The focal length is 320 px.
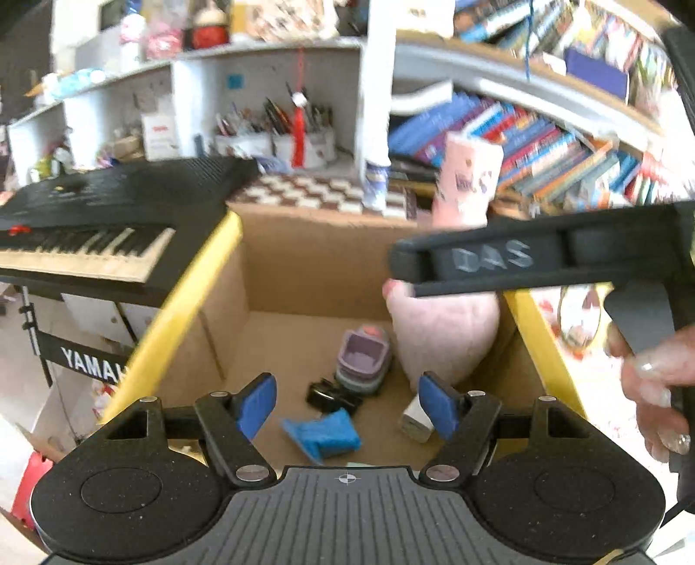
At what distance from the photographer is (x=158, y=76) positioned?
0.637 meters

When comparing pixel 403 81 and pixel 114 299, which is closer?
pixel 114 299

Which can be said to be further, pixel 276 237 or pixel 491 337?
pixel 276 237

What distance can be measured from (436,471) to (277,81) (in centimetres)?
85.4

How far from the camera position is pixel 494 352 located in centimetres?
23.6

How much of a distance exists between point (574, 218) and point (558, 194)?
26.35 inches

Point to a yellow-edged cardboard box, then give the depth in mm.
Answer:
(313, 257), 288 mm

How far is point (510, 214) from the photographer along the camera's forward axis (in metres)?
0.478

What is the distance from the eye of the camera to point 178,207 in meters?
0.453

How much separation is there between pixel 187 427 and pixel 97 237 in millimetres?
524

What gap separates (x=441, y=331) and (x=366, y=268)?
112mm

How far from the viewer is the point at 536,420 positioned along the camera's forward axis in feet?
0.244

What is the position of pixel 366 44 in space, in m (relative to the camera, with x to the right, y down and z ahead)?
(0.028, -0.405, 0.398)

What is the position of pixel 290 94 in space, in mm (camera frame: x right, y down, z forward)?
(-135, -475, 632)

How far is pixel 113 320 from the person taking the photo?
0.915m

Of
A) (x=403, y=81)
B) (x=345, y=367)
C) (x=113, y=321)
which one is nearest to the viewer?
(x=345, y=367)

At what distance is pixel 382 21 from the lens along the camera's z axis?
1.176 ft

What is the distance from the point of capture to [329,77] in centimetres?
63.5
